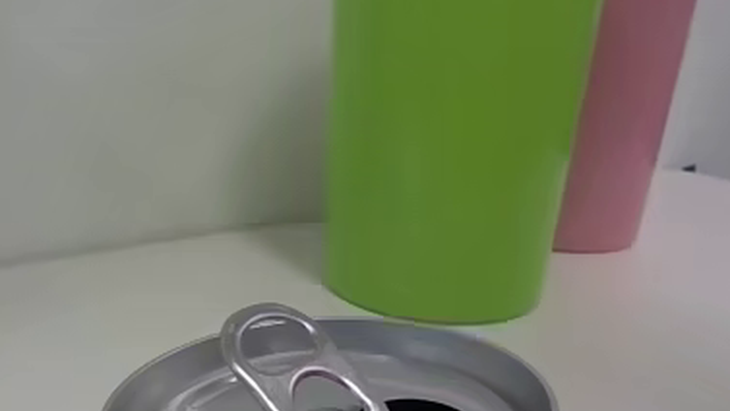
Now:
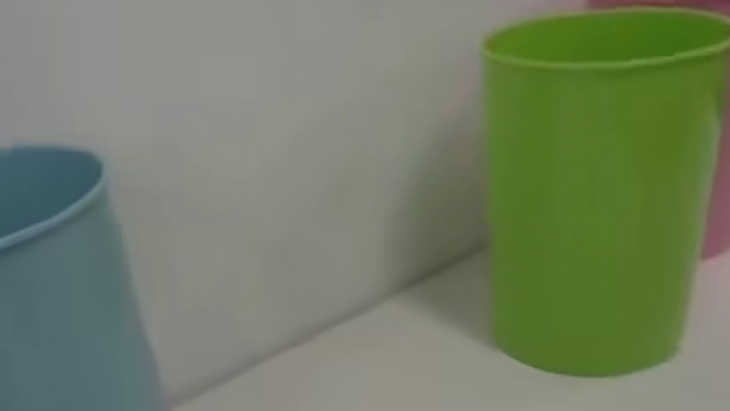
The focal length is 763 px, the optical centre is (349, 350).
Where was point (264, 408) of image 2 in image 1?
[25, 293]
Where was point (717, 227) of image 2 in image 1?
[603, 215]
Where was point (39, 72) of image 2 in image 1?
out of view
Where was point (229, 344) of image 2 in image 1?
[10, 222]
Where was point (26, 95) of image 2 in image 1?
out of view
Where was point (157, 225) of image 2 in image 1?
out of view
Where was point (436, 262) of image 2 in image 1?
[293, 207]
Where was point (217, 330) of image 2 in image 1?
out of view
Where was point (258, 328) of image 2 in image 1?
[52, 215]
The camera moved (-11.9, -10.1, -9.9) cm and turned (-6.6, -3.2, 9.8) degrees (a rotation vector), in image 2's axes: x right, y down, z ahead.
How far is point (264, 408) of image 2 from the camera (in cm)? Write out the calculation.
Same point in image 1: (25, 293)
Lens distortion: small
Corrected for the turn = (25, 293) rotated by (6.6, 3.2, -9.8) degrees = (58, 258)
Parallax in x = 58 - 264 = -206 px
Pixels from centre = 58 - 349 = -291 px
Depth = (focal length * move right - pixels from centre * move ahead) / parallax = (763 * (-11.9) - (-291) * (-9.9)) / (-206) = (-9079.7 - 2880.9) / (-206) = -11960.6 / (-206) = 58.1 cm
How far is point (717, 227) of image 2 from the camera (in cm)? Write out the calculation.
Same point in image 1: (603, 215)
Lens distortion: small
Corrected for the turn = (603, 215) rotated by (6.6, 3.2, -9.8) degrees = (624, 71)
Parallax in y = 71 - 227 = -156 px
Pixels from centre = 71 - 350 = -279 px
Depth = (focal length * move down - pixels from centre * move ahead) / parallax = (763 * (-10.1) - (-279) * (-9.9)) / (-156) = (-7706.3 - 2762.1) / (-156) = -10468.4 / (-156) = 67.1 cm
